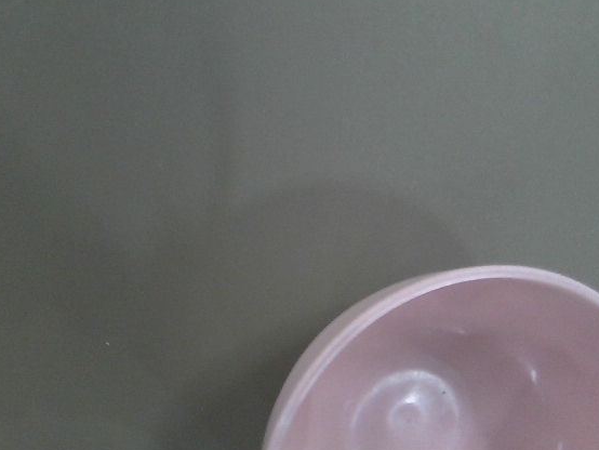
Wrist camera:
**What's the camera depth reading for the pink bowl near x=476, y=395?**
The pink bowl near x=476, y=395 sits about 19.5 cm away.

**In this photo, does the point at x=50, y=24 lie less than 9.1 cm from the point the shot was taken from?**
no

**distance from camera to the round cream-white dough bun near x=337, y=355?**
I can't tell, because I don't see any round cream-white dough bun.

